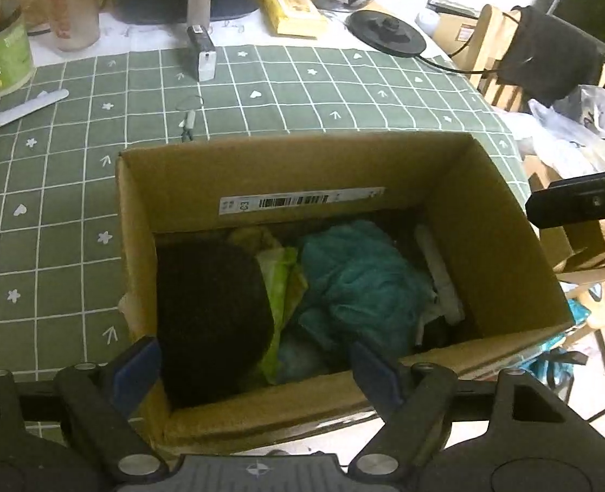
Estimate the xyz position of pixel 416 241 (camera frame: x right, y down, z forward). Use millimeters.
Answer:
(100, -4, 343)

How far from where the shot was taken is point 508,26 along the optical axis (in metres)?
0.62

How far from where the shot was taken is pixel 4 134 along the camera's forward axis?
389 mm

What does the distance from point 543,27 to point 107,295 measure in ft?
2.90

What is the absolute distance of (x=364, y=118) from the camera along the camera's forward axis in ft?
1.73

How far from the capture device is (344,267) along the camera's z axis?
285 millimetres

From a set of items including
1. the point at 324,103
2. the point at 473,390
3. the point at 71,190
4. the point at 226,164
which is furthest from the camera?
the point at 324,103

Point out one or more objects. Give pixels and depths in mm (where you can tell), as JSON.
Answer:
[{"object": "black foam sponge", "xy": [213, 308]}, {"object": "open brown cardboard box", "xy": [500, 217], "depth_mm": 279}]

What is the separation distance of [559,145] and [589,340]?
3.581 feet

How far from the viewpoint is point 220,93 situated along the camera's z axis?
49.5 cm

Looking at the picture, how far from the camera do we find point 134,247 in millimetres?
200

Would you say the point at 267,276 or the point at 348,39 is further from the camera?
the point at 348,39

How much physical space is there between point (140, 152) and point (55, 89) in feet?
1.22

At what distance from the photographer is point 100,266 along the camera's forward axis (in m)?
0.34

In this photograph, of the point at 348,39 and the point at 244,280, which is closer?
the point at 244,280

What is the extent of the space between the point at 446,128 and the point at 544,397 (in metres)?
0.56

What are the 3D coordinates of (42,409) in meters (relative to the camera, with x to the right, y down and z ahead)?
(-0.062, 0.040, 0.077)

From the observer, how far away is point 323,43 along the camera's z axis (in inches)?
24.17
